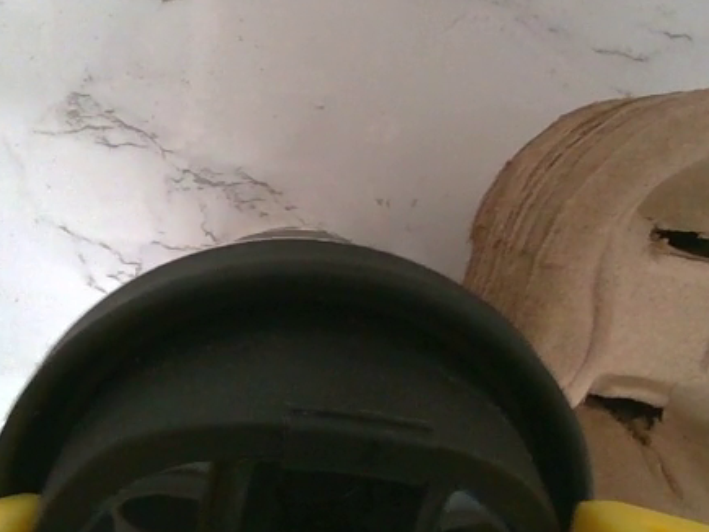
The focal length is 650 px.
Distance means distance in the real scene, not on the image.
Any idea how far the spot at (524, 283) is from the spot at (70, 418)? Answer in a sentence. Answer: Going straight from the spot at (524, 283) to the spot at (70, 418) covers 3.4 in.
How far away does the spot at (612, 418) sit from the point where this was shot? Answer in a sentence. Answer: Relative to the camera, the spot at (612, 418) sits at a depth of 6.7 in.
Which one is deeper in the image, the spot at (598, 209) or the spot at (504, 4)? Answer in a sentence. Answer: Of the pair the spot at (504, 4) and the spot at (598, 209), the one farther out is the spot at (504, 4).
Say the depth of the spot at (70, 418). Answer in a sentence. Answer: The camera is separated from the spot at (70, 418) by 3.6 in.
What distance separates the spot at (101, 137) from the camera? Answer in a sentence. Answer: From the lens, the spot at (101, 137) is about 7.2 in away.
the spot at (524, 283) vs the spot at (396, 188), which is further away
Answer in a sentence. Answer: In this photo, of the spot at (524, 283) and the spot at (396, 188), the more distant one is the spot at (396, 188).
